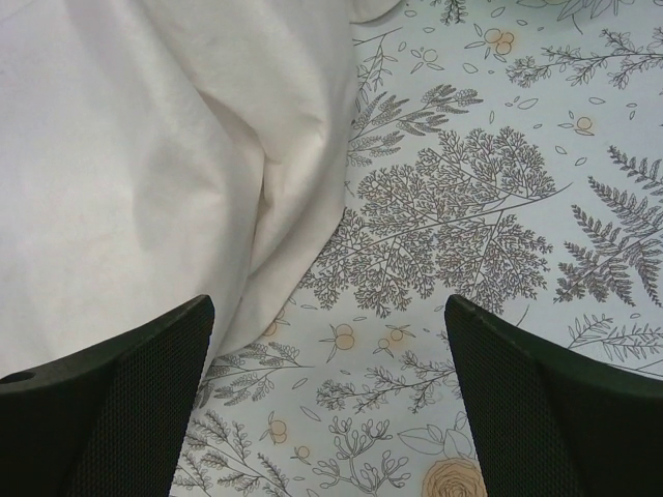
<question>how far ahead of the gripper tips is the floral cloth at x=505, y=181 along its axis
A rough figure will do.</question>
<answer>0.10 m.</answer>
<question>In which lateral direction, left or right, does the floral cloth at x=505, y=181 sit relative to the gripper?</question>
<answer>Right.</answer>
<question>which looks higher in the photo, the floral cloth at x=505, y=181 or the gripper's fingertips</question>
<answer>The floral cloth at x=505, y=181.</answer>
